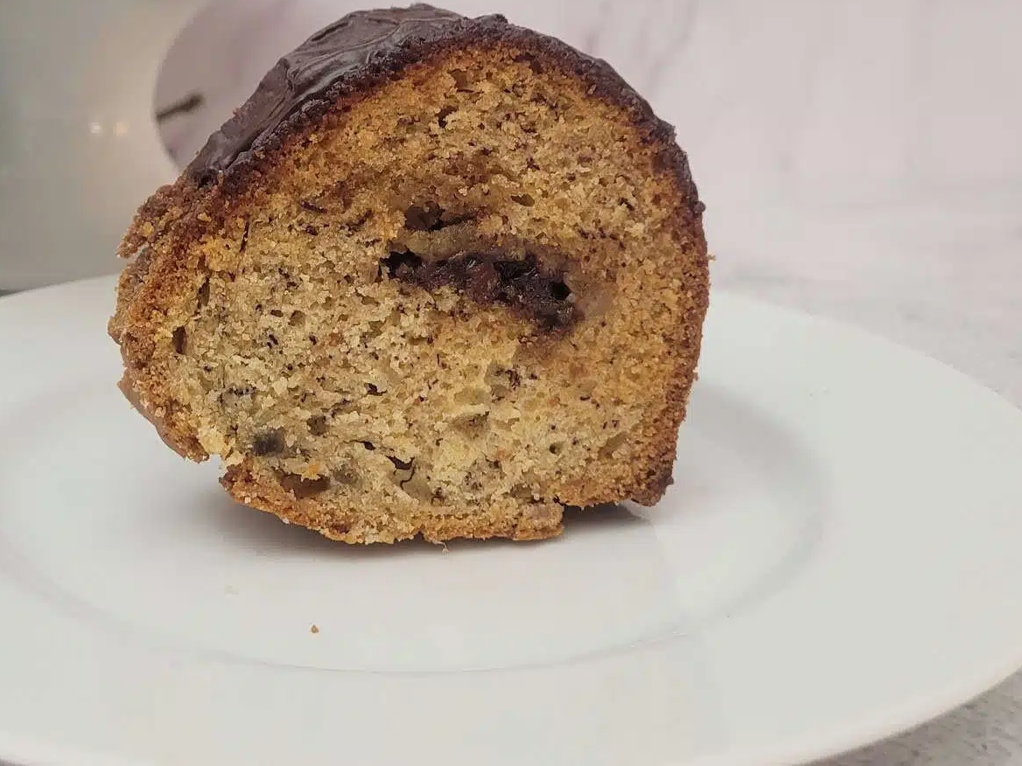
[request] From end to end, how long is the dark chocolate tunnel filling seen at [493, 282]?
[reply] 1.1 inches.
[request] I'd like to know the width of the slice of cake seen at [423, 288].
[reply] 3.2 inches.
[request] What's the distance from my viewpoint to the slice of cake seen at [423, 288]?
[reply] 12.1 inches.
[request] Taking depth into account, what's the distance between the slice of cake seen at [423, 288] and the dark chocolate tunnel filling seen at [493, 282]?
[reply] 0.4 inches.
